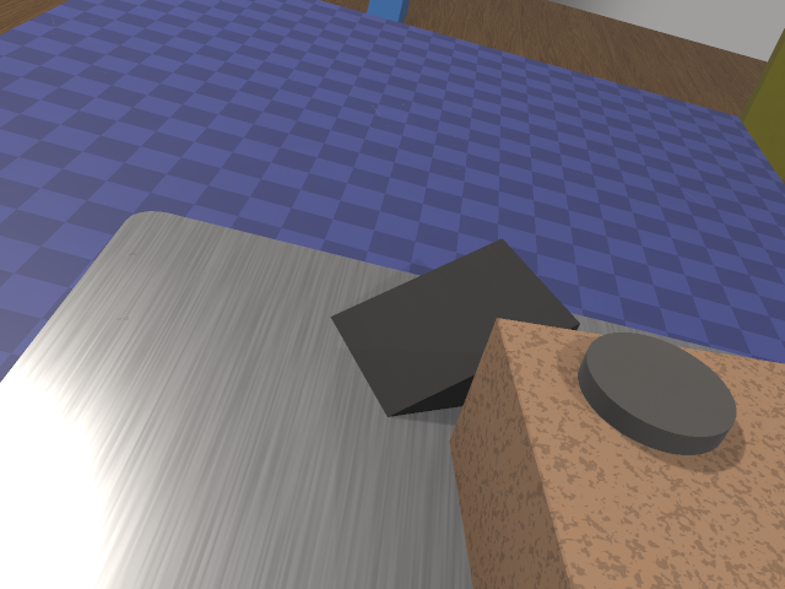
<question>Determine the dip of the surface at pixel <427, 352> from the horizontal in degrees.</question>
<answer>27°</answer>
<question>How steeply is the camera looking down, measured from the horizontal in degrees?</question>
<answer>33°</answer>
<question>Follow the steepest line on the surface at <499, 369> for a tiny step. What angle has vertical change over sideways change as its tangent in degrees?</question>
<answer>90°</answer>
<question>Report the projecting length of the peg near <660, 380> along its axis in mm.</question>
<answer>7 mm</answer>
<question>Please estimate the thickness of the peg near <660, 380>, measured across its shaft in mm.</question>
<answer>45 mm</answer>
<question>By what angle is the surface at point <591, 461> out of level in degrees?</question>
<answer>0°</answer>
